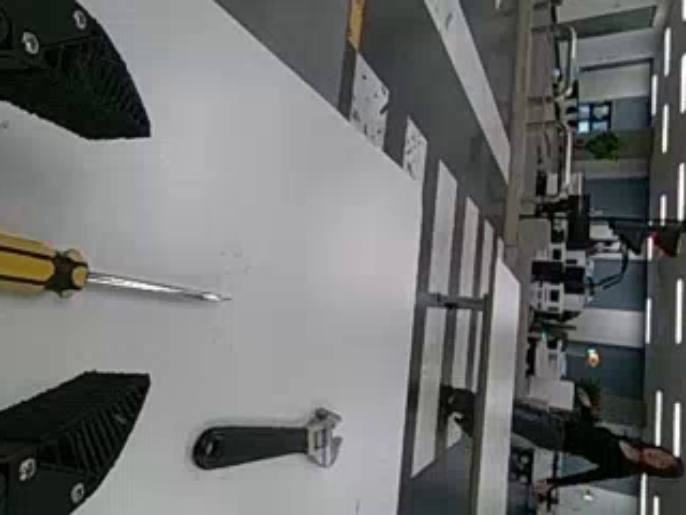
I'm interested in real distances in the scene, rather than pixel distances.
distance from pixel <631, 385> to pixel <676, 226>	23.6 ft
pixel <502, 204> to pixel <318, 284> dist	19.7 ft
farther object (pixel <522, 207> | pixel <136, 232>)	pixel <522, 207>
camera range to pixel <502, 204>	19.8 ft
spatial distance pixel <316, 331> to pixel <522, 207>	22.6 ft
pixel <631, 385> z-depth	36.9 ft
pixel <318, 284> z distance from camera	1.3 ft
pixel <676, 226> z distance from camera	18.3 ft
